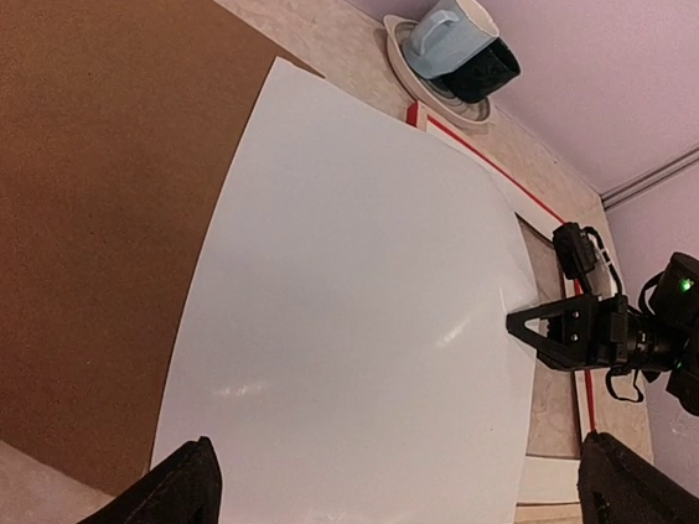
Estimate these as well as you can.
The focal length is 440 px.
(1) Estimate the distance from the camera to the white sheet at pixel (356, 380). (in inches)
Solution: Approx. 12 inches
(2) If I wanted my jaws lined up with the white sheet at pixel (356, 380), how far would I slide sideways, in inches?
Solution: 1 inch left
